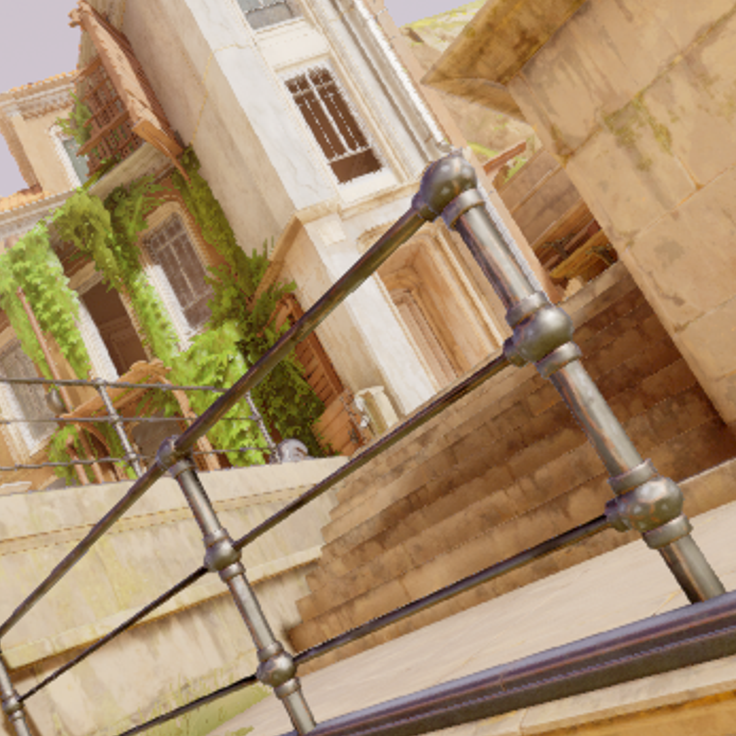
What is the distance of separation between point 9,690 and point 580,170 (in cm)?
385

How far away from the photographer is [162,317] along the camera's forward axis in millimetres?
15350

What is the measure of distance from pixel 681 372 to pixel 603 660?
10.1 ft

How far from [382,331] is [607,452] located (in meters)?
10.4

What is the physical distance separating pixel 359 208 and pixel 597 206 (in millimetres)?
9688

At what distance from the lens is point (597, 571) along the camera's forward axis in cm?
289

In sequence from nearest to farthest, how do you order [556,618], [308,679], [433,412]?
[433,412]
[556,618]
[308,679]

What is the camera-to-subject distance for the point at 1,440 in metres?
16.3

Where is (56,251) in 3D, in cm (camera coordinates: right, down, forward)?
(-747, -271, 1637)

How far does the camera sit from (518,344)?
1.31 m

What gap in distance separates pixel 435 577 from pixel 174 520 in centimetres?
209

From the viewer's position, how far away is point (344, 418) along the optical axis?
12611 mm

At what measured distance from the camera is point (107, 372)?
15939 millimetres

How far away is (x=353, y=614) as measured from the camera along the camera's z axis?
4929mm

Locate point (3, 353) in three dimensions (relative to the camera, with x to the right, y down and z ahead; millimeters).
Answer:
(-9388, -328, 17182)

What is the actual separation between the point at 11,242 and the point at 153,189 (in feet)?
22.4

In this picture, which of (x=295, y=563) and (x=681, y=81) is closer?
(x=681, y=81)

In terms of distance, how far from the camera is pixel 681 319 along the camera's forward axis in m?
3.20

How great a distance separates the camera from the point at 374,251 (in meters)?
1.50

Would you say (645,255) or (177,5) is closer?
(645,255)

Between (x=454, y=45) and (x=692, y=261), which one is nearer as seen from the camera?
(x=692, y=261)

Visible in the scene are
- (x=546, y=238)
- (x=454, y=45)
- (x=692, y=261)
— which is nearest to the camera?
(x=692, y=261)

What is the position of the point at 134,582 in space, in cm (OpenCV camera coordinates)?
(-161, 148, 445)
